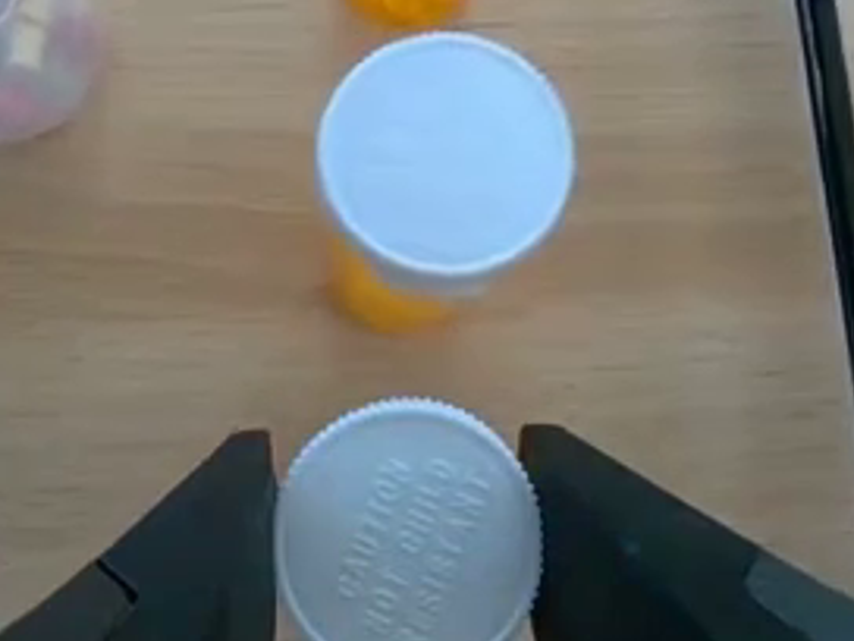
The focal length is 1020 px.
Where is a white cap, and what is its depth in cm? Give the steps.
Location: (444, 155)
Edge pixels: (390, 44), (502, 269)
Apparent size = sqrt((502 - 390)^2 + (269 - 44)^2) = 251 px
Real size: about 2.6 cm
Depth = focal length * real size / apparent size = 1020 * 2.6 / 251 = 10.6 cm
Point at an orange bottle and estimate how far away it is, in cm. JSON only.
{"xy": [406, 538], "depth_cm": 9.3}
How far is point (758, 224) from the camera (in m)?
0.164
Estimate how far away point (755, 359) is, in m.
0.160
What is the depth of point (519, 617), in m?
0.092
